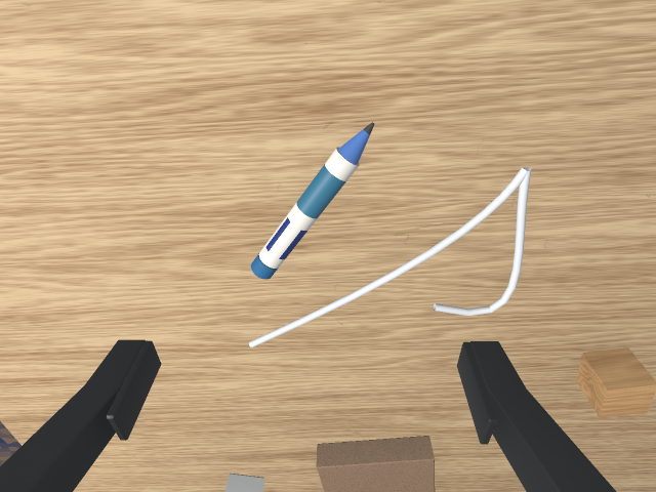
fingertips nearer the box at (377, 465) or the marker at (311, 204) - The marker
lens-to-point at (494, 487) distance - 395 millimeters
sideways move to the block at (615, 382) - 198 millimeters to the right
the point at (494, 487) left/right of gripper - Right
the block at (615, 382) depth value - 264 millimeters
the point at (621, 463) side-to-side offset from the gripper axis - 280 millimeters to the right
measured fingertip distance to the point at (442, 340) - 185 millimeters
